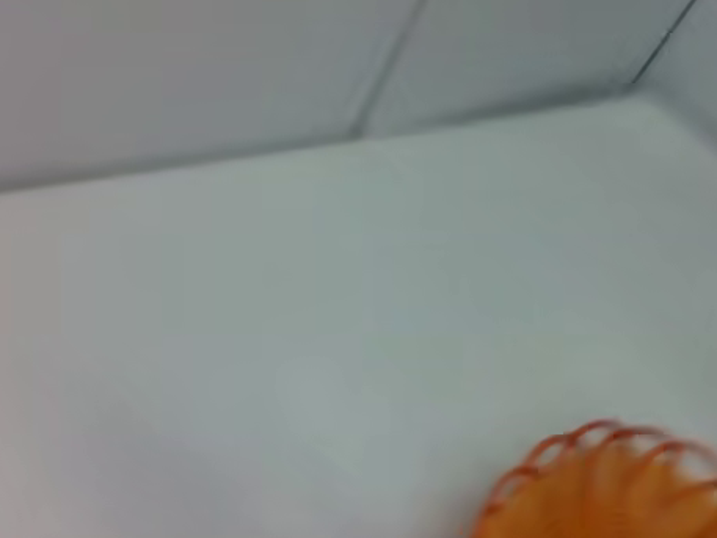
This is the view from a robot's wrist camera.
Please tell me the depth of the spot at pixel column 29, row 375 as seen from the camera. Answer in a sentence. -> I'd say 38.2 centimetres.
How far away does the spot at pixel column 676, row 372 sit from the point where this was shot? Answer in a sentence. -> The spot at pixel column 676, row 372 sits about 56.5 centimetres away.
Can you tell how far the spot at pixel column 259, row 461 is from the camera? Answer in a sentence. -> That's 39.3 centimetres.
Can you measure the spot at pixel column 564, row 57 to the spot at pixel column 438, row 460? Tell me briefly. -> Just about 39.1 centimetres.
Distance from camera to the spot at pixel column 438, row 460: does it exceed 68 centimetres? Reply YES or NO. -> NO.
